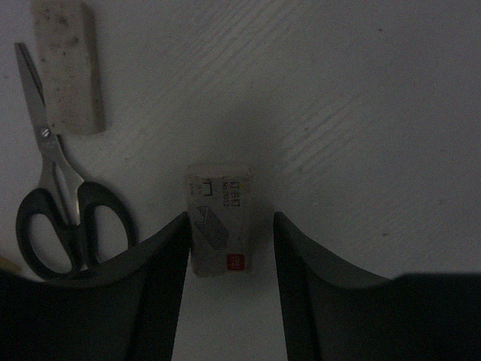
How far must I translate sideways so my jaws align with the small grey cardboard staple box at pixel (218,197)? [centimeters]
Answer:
0.4 left
